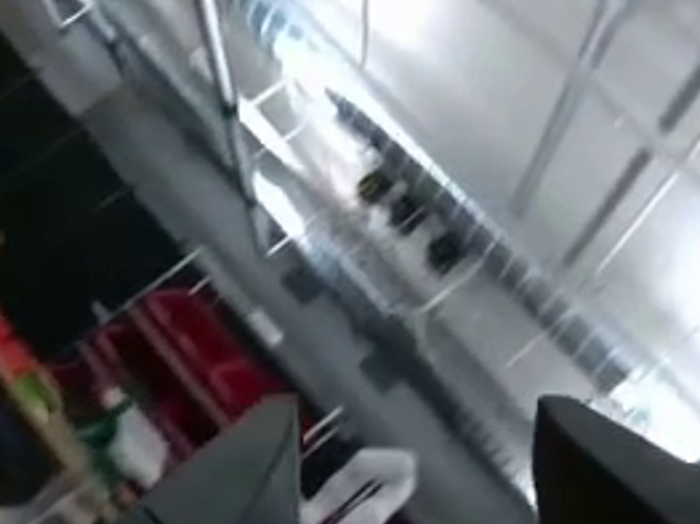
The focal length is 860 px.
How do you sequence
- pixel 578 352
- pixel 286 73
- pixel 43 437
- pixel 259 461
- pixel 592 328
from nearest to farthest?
pixel 259 461 → pixel 43 437 → pixel 592 328 → pixel 578 352 → pixel 286 73

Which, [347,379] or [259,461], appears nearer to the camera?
[259,461]

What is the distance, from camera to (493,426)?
4495 mm

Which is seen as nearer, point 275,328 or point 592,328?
point 592,328

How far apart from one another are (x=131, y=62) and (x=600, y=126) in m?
2.910

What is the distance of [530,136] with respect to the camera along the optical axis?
325.4cm

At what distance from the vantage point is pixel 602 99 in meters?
2.765

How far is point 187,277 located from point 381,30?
1629 millimetres

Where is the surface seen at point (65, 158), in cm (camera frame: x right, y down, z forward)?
(-135.1, -49.0, 410.4)

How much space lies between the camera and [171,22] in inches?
179.14

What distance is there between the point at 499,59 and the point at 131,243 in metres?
1.953

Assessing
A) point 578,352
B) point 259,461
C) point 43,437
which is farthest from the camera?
point 578,352

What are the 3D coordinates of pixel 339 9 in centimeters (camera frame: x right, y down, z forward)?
(-4.6, -107.7, 371.6)

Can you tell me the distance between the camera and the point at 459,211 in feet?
13.283

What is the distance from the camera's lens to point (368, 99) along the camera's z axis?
3.766 metres

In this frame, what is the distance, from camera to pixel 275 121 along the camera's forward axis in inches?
178.49

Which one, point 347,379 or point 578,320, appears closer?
point 578,320

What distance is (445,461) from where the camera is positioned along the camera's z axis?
4.571 metres

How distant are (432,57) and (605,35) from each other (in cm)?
94.1

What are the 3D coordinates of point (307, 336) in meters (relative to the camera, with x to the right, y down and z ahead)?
(-0.228, 0.400, 4.605)

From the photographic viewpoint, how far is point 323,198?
4.573 meters

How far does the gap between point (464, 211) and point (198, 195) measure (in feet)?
5.006
